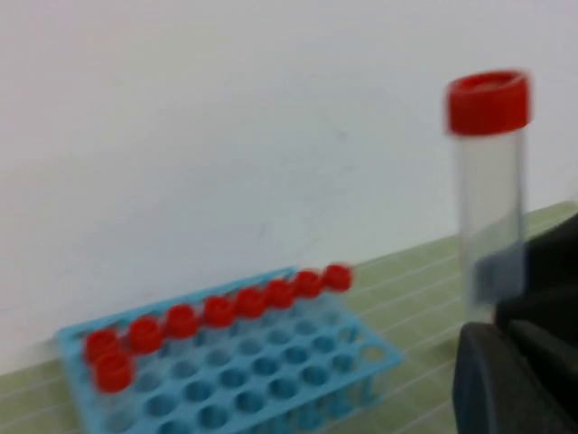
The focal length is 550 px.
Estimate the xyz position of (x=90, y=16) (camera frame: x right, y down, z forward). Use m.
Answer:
(-0.178, -0.184, 0.495)

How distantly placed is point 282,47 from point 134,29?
0.517 ft

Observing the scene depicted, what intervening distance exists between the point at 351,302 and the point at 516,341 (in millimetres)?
585

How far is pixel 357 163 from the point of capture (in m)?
0.71

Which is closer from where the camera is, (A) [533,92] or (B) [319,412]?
(B) [319,412]

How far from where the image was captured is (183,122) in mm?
569

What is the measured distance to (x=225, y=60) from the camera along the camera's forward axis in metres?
0.57

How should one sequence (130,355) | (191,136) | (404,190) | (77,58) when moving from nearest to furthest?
(130,355), (77,58), (191,136), (404,190)

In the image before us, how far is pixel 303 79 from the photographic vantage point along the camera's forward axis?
62.1 centimetres

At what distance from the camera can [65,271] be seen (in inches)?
22.44

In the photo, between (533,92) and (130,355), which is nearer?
(130,355)

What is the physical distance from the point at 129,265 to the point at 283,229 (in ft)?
0.62

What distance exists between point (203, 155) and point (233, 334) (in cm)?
20.0

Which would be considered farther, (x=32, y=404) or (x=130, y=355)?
(x=32, y=404)

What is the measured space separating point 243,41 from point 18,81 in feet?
0.71

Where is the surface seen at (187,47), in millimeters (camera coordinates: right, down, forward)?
(-102, -173, 544)

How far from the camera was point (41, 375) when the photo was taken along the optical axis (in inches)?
22.97

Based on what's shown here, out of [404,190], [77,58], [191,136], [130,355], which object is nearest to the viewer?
[130,355]

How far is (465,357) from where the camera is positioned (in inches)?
4.30

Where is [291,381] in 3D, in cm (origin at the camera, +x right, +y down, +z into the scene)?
(0.1, 13.9, 48.5)

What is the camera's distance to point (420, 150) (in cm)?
75.7

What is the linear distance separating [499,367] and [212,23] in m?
0.52

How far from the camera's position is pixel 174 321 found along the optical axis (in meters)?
0.46
